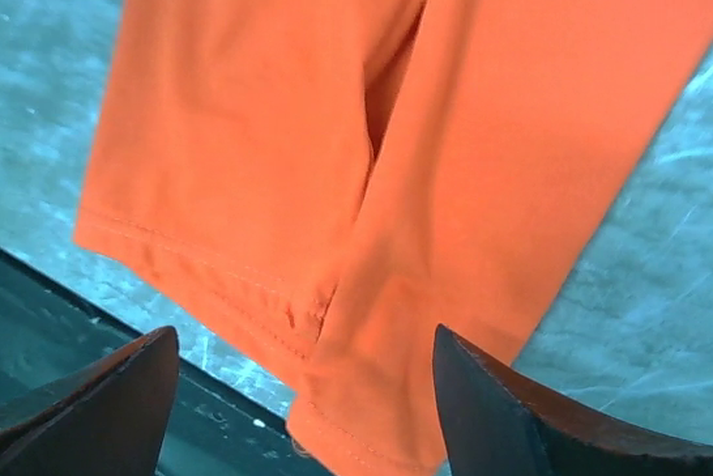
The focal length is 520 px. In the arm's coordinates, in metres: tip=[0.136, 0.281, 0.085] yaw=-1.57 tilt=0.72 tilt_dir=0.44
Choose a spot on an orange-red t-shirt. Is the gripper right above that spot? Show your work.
Orange-red t-shirt: pixel (285, 124)
Spot straight below the gripper: (366, 288)
Error right in the picture ≈ -0.038 m
Error up in the picture ≈ 0.065 m
Picture right, in the arm's axes = (cos(yaw), sin(yaw)) = (cos(-1.57), sin(-1.57)) = (0.001, -1.000)
Picture up, in the arm's axes = (-sin(yaw), cos(yaw)) = (1.000, 0.001)
Move = error right * picture right + error up * picture up = -0.038 * (0.001, -1.000) + 0.065 * (1.000, 0.001) = (0.065, 0.038) m
New position = tip + move = (0.136, 0.281) + (0.065, 0.038) = (0.201, 0.319) m
Distance to move = sqrt(0.065^2 + 0.038^2) = 0.075 m
Lined up (within 0.02 m)? 0.075 >= 0.02, so no
